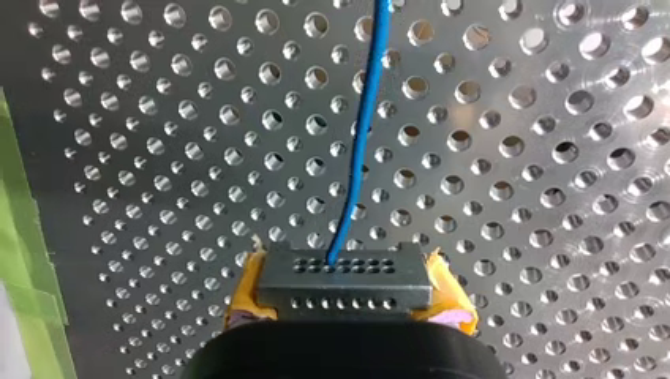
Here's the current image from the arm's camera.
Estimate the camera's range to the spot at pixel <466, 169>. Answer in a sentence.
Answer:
From the viewpoint of this photo, the spot at pixel <466, 169> is 19.9 cm away.
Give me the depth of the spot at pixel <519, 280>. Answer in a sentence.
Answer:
From the lens, the spot at pixel <519, 280> is about 21.9 cm away.
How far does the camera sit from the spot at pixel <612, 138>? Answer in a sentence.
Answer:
The distance from the camera to the spot at pixel <612, 138> comes out to 18.0 cm.
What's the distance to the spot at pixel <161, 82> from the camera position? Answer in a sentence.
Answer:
Measured from the camera, the spot at pixel <161, 82> is 21.3 cm away.
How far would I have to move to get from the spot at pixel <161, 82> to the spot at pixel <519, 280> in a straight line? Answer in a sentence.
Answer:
The distance separating the spot at pixel <161, 82> and the spot at pixel <519, 280> is roughly 18.5 cm.
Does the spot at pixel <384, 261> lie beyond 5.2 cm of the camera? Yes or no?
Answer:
Yes.
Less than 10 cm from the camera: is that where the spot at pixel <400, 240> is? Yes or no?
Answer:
No.
